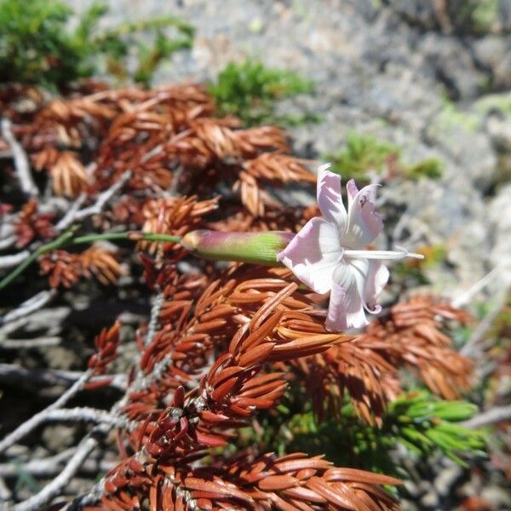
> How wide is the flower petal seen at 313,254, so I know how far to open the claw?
1 cm
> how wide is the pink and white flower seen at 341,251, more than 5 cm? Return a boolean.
False
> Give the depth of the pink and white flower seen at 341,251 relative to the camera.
12 cm
